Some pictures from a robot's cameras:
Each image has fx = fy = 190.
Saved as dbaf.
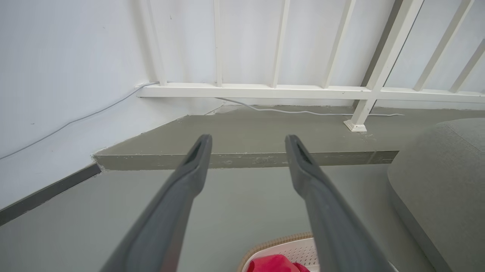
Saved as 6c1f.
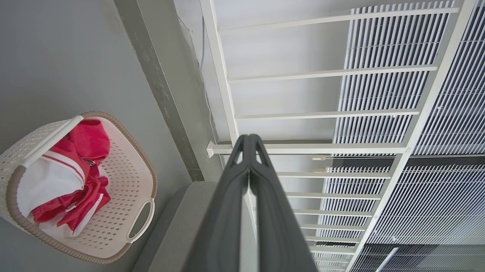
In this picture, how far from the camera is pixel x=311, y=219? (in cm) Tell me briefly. Pixel x=311, y=219 has a depth from the camera of 126.4 cm.
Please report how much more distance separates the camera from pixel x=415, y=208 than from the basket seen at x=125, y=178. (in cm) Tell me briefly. With the basket seen at x=125, y=178 set to zero depth, pixel x=415, y=208 sits at 61.2 cm.
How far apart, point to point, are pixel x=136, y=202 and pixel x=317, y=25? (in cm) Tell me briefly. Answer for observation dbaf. Pixel x=136, y=202 and pixel x=317, y=25 are 94.7 cm apart.
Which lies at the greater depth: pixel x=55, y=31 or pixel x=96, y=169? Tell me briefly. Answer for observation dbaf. Between pixel x=55, y=31 and pixel x=96, y=169, the object deeper in the scene is pixel x=96, y=169.
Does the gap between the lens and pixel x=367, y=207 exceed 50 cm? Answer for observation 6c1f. Yes
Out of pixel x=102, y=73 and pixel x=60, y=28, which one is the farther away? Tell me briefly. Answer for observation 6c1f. Ranking pixel x=102, y=73 and pixel x=60, y=28 by depth, the farther comes out as pixel x=102, y=73.
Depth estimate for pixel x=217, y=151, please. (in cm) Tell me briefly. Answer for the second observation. Pixel x=217, y=151 has a depth from the camera of 103.3 cm.
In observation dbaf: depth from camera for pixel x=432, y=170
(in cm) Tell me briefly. From the lens, pixel x=432, y=170 is about 40.6 cm away.
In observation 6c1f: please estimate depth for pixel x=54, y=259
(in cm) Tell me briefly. Along the camera's viewing axis, pixel x=54, y=259 is 35.5 cm out.
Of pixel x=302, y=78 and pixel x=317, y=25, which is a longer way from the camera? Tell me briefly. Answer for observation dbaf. Of pixel x=302, y=78 and pixel x=317, y=25, the one farther from the camera is pixel x=302, y=78.
